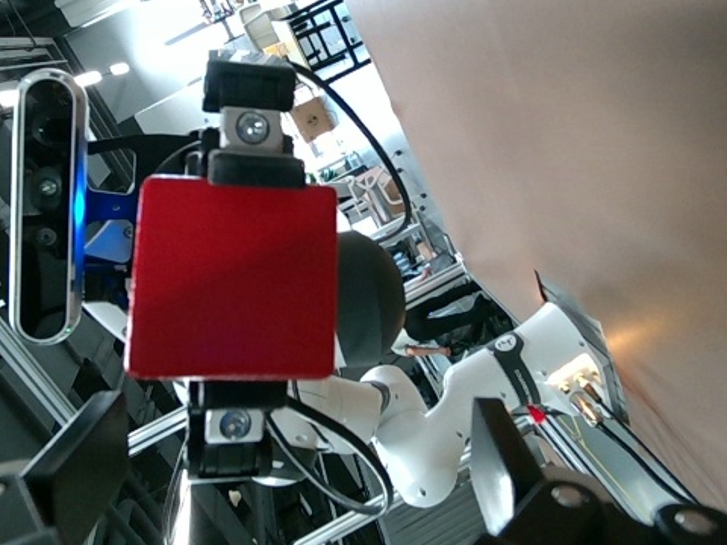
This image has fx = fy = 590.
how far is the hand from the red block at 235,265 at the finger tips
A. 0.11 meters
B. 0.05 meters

B. 0.05 meters

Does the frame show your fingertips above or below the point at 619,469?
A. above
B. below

A. above

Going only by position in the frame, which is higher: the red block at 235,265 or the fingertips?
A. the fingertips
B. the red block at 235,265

B. the red block at 235,265

